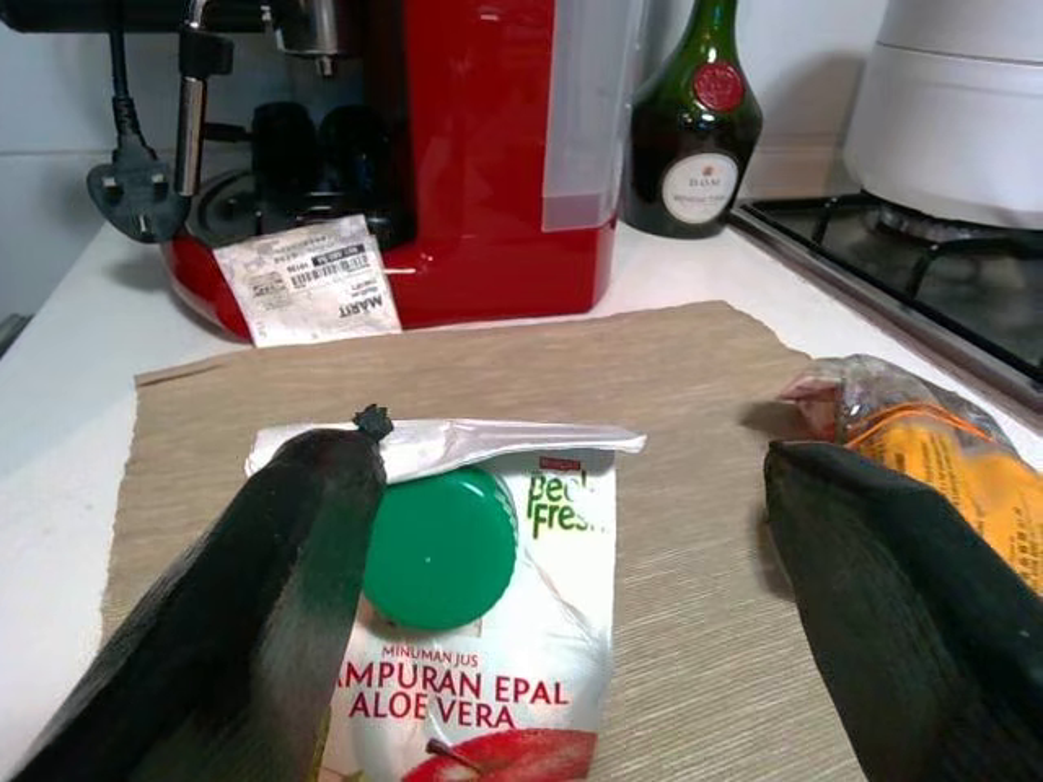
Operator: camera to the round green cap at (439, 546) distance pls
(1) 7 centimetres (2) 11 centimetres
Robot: 2
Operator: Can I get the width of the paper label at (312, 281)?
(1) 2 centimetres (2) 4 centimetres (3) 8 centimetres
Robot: 3
